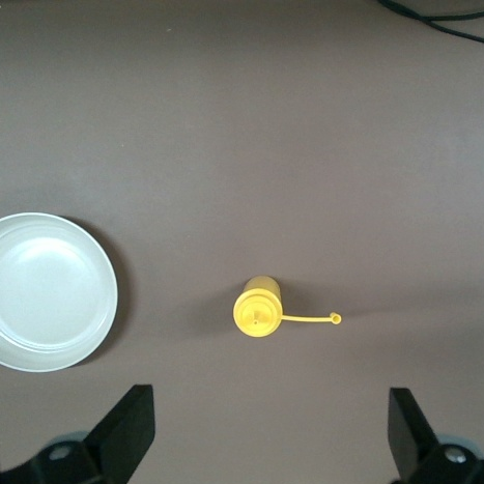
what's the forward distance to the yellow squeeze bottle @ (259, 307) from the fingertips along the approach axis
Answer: 21.5 cm
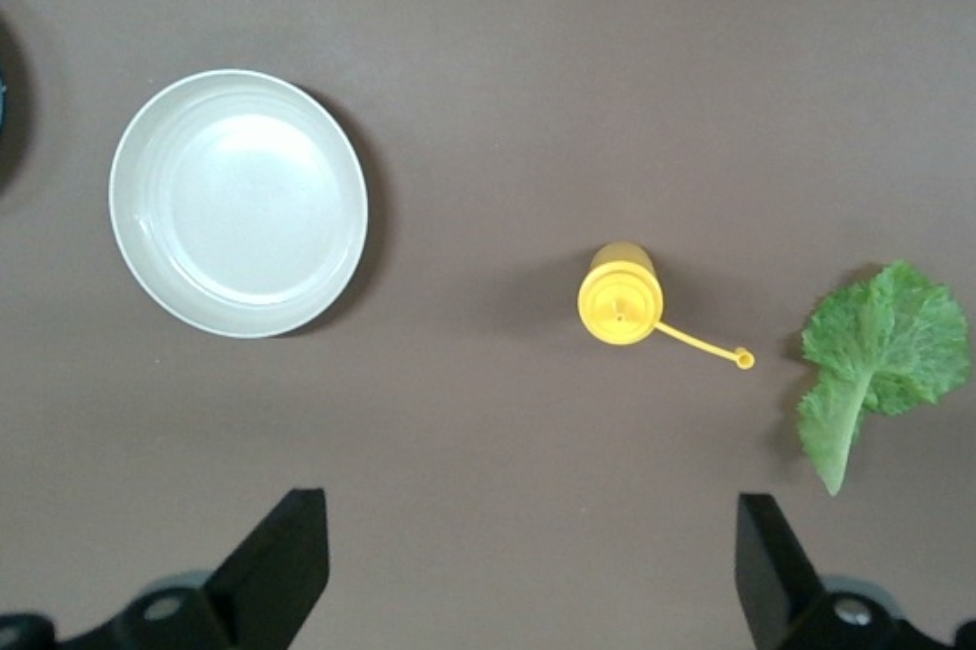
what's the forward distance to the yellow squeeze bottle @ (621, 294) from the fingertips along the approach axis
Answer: 21.6 cm
